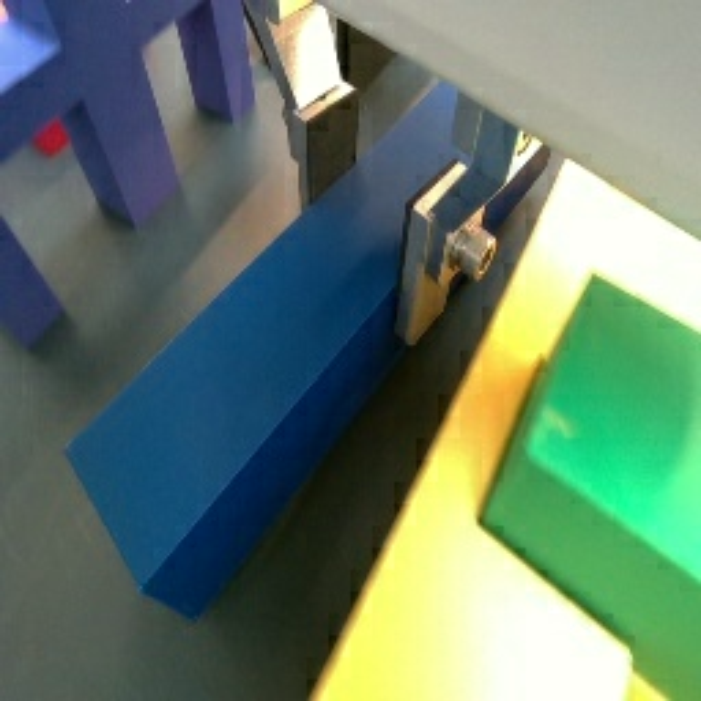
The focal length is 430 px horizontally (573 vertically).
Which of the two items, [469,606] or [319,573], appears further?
[319,573]

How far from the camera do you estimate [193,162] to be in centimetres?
22.6

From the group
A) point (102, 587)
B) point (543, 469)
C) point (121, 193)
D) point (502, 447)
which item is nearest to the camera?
point (543, 469)

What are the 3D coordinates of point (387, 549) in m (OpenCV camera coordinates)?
(0.010, 0.031, 0.091)

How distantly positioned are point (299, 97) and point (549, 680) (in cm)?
12.2

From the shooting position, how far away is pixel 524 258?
12.5 centimetres

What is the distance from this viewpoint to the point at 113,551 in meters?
0.14

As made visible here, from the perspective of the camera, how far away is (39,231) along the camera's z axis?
206 mm

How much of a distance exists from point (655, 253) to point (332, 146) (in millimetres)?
101

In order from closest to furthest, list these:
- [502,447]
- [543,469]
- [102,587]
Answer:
[543,469]
[502,447]
[102,587]

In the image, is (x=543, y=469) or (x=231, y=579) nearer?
(x=543, y=469)

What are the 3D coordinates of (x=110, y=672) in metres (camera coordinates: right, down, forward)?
(-0.070, 0.072, 0.128)

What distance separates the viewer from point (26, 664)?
5.08 inches

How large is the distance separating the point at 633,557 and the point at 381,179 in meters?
0.10

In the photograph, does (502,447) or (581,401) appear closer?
(581,401)

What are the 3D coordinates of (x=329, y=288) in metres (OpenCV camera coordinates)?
(-0.004, -0.014, 0.123)

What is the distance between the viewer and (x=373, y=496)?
0.15 meters

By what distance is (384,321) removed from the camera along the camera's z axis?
129mm

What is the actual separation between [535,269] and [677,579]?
73 millimetres

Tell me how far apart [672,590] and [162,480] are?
0.10 meters

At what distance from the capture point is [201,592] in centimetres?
11.7

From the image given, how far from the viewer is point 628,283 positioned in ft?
0.40
